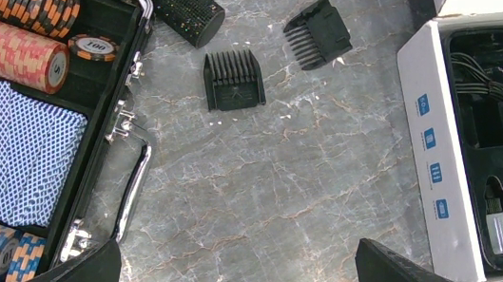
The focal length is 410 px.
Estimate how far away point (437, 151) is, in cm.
32.9
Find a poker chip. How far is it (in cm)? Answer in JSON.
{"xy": [89, 47], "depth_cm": 31.8}
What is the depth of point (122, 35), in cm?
33.3
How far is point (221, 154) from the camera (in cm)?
35.0
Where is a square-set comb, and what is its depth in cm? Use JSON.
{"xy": [316, 32], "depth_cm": 36.0}
